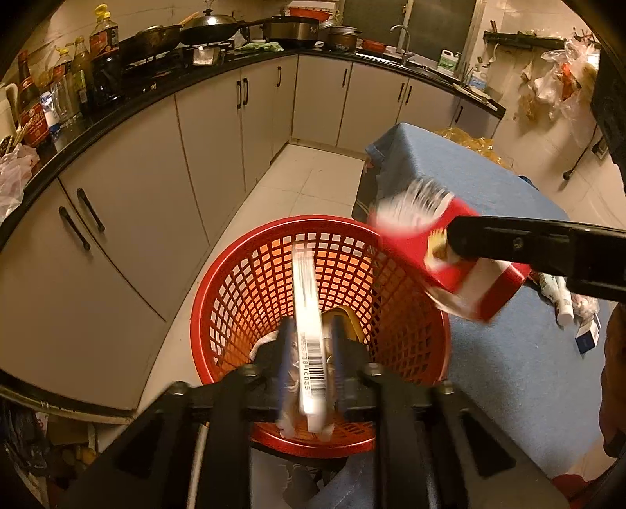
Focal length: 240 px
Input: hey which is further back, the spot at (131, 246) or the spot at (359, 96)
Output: the spot at (359, 96)
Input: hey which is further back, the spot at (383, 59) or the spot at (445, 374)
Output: the spot at (383, 59)
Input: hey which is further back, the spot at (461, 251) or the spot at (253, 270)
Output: the spot at (253, 270)
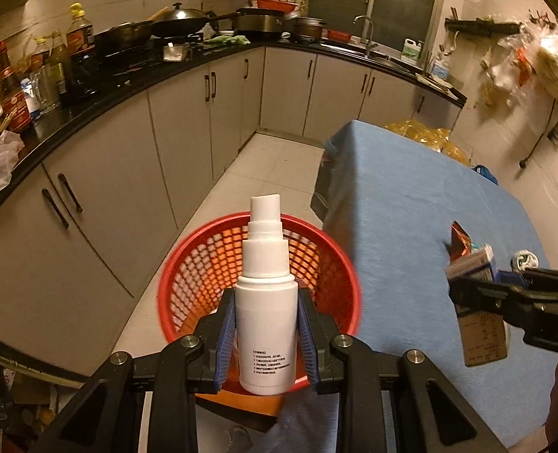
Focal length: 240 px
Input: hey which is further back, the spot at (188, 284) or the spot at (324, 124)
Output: the spot at (324, 124)
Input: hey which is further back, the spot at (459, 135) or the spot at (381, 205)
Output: the spot at (459, 135)
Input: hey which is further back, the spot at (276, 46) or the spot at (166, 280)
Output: the spot at (276, 46)
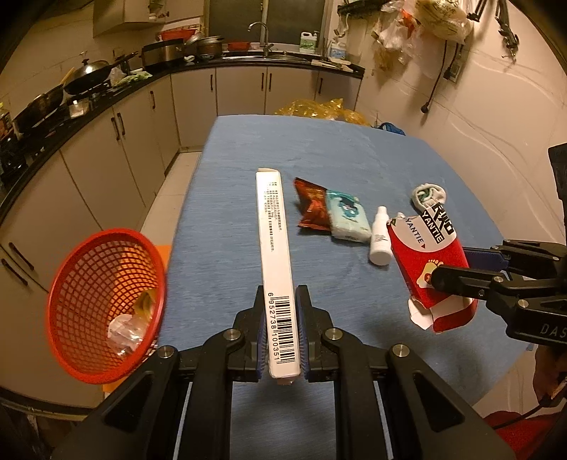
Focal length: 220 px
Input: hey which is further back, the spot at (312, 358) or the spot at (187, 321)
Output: the spot at (187, 321)
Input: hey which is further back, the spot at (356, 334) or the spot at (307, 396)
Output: the spot at (356, 334)
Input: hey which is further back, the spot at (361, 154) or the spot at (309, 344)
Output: the spot at (361, 154)
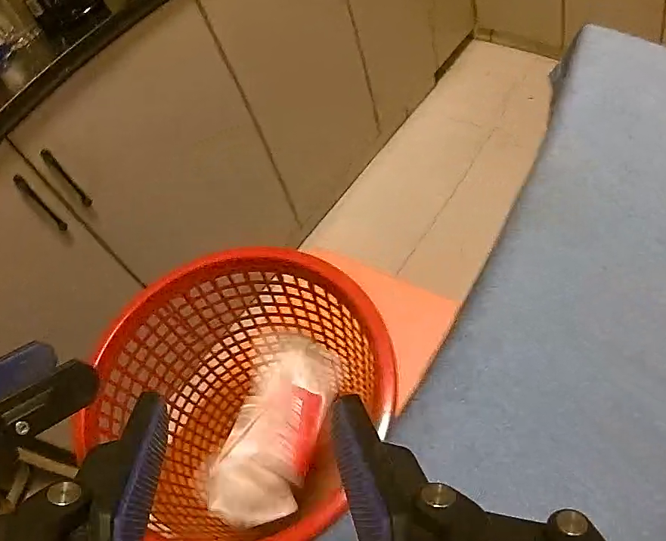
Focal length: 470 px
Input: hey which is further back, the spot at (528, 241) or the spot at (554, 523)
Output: the spot at (528, 241)
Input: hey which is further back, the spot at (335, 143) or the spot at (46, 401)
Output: the spot at (335, 143)
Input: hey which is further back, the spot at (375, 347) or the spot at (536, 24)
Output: the spot at (536, 24)
